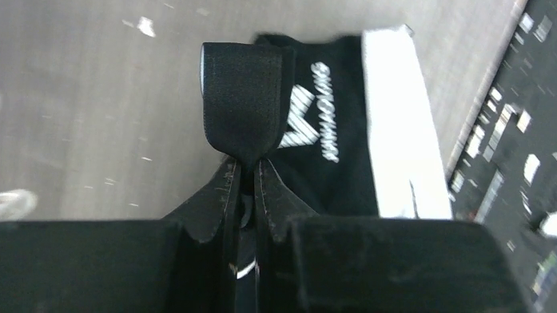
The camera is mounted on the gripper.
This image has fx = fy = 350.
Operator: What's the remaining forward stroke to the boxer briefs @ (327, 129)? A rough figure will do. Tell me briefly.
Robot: Looking down the gripper's axis, the fingertips are behind the boxer briefs @ (327, 129) by 4cm.
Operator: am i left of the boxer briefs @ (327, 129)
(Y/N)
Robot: Y
